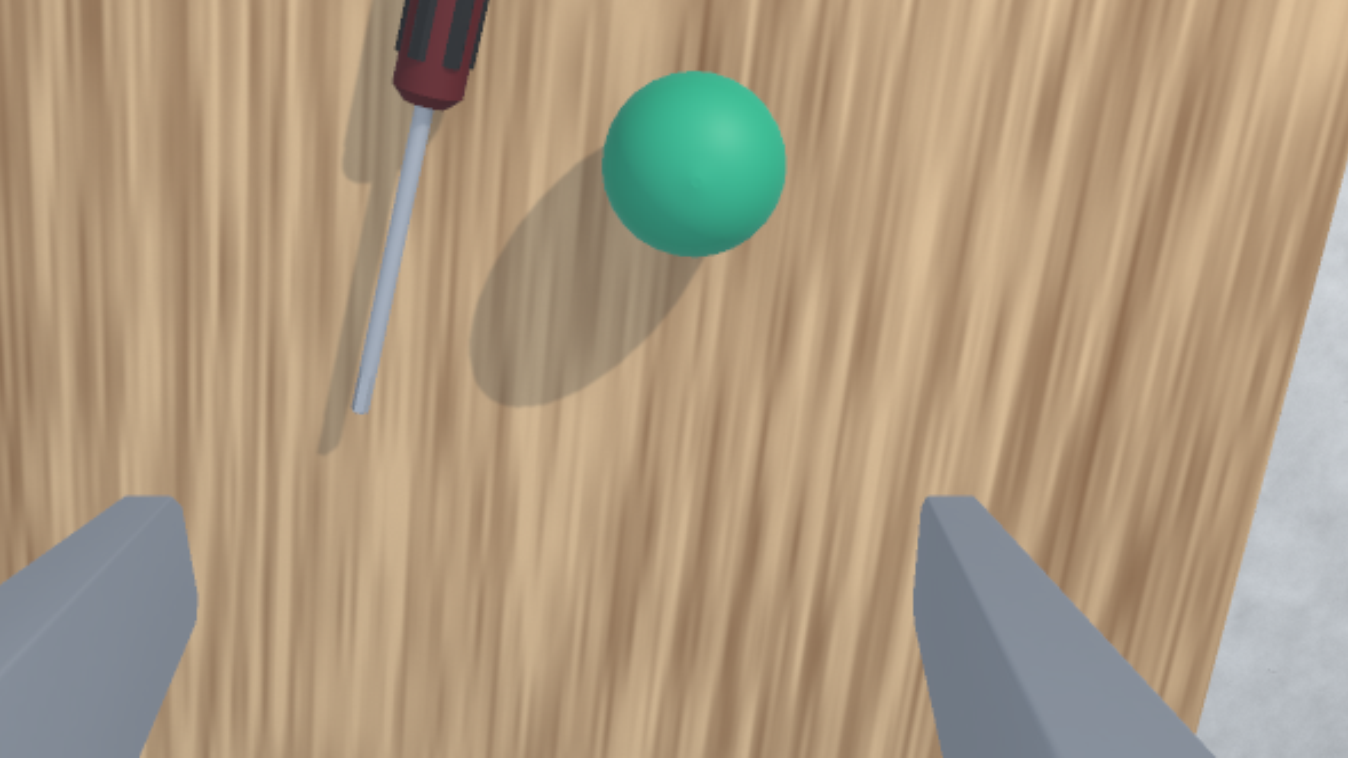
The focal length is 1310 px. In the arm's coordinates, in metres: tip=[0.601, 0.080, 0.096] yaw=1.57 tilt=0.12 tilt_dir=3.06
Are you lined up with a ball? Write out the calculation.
Ball: at (694, 163)
Going straight down, the gripper lands at: (617, 178)
Error right in the image ≈ 0.016 m
Error up in the image ≈ 0.004 m
Image right, in the arm's axes = (cos(yaw), sin(yaw)) = (cos(1.57), sin(1.57)) = (0.001, 1.000)
Image up, in the arm's axes = (-sin(yaw), cos(yaw)) = (-1.000, 0.001)
Move = error right × image right + error up × image up = 0.016 × (0.001, 1.000) + 0.004 × (-1.000, 0.001) = (-0.004, 0.016) m
New position = tip + move = (0.601, 0.080) + (-0.004, 0.016) = (0.597, 0.096) m
Length of the move = √((-0.004)² + 0.016²) = 0.016 m
Lined up (within 0.02 m)? 0.016 < 0.02, so yes
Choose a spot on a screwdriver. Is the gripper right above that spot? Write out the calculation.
Screwdriver: at (431, 83)
Going straight down, the gripper lands at: (617, 178)
Error right in the image ≈ -0.040 m
Error up in the image ≈ 0.018 m
Image right, in the arm's axes = (cos(yaw), sin(yaw)) = (cos(1.57), sin(1.57)) = (0.001, 1.000)
Image up, in the arm's axes = (-sin(yaw), cos(yaw)) = (-1.000, 0.001)
Move = error right × image right + error up × image up = -0.040 × (0.001, 1.000) + 0.018 × (-1.000, 0.001) = (-0.018, -0.040) m
New position = tip + move = (0.601, 0.080) + (-0.018, -0.040) = (0.583, 0.040) m
Length of the move = √((-0.018)² + (-0.040)²) = 0.044 m
Lined up (within 0.02 m)? 0.044 ≥ 0.02, so no
